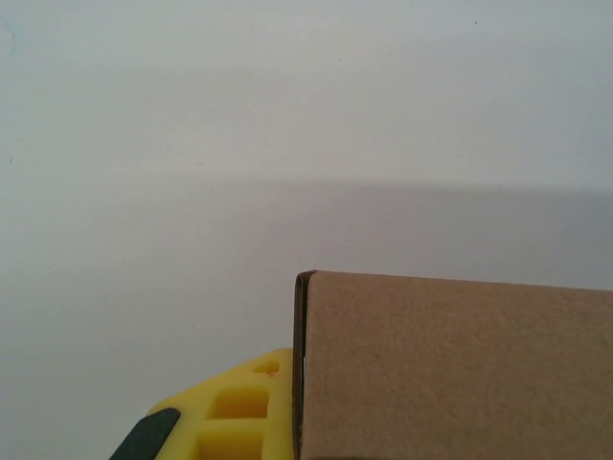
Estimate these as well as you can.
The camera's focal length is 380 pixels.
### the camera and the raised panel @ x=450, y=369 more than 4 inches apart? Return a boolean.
False

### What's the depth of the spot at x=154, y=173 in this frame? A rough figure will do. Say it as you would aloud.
Eight inches

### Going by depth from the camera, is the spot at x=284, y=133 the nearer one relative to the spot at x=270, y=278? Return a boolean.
False

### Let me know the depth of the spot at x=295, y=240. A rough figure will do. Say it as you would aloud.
Eight inches

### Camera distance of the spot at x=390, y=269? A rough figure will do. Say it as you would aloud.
Eight inches

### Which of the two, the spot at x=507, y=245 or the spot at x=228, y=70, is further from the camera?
The spot at x=228, y=70

